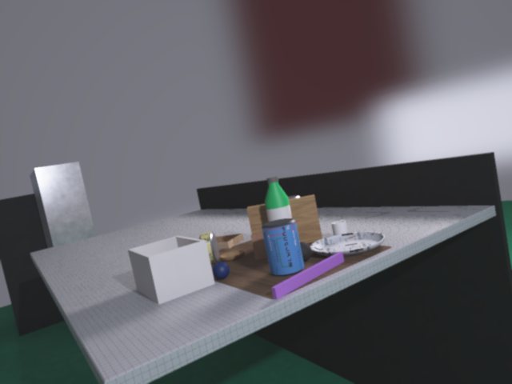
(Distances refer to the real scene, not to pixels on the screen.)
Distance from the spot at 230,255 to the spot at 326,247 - 0.277 meters
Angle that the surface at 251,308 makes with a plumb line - 90 deg
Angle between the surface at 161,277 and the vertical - 0 deg
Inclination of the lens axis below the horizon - 4 deg
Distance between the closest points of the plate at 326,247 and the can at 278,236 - 0.050 meters
